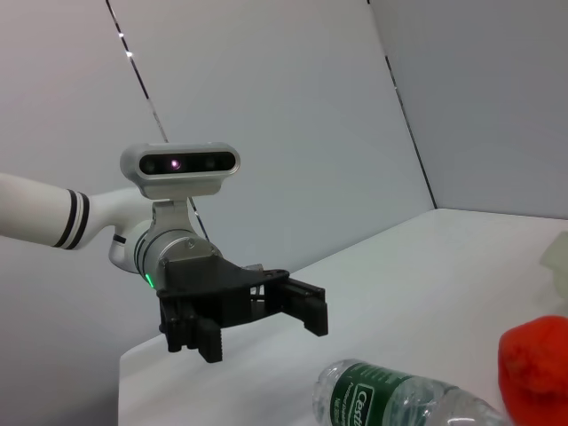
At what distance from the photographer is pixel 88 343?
0.850 metres

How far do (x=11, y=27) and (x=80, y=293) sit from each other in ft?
1.324

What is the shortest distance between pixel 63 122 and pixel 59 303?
276 mm

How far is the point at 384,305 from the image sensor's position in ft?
2.129

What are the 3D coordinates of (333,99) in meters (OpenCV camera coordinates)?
(0.074, -0.196, 0.921)

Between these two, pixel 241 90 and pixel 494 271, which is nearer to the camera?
pixel 494 271

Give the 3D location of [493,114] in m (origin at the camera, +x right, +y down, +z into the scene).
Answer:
(0.281, -0.137, 0.750)

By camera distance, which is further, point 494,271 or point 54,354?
point 54,354

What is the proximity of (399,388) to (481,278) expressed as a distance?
31.3 cm

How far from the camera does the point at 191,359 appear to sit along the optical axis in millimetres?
710

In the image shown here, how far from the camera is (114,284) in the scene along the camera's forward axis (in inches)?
33.58

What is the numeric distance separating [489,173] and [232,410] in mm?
516

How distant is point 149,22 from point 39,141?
243 millimetres

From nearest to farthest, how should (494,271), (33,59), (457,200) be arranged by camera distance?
(494,271)
(33,59)
(457,200)

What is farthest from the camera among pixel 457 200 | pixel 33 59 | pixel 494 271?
pixel 457 200

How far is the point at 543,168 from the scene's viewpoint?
70.2cm

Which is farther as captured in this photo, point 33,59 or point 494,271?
point 33,59

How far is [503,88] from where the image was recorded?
0.711 m

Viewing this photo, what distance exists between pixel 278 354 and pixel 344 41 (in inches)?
21.77

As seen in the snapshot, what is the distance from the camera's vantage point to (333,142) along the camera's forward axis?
0.929 meters

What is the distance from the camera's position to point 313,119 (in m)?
0.915

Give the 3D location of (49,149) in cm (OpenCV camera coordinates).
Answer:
(-35.8, -9.6, 80.6)

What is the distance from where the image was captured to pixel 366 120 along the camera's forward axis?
3.088ft
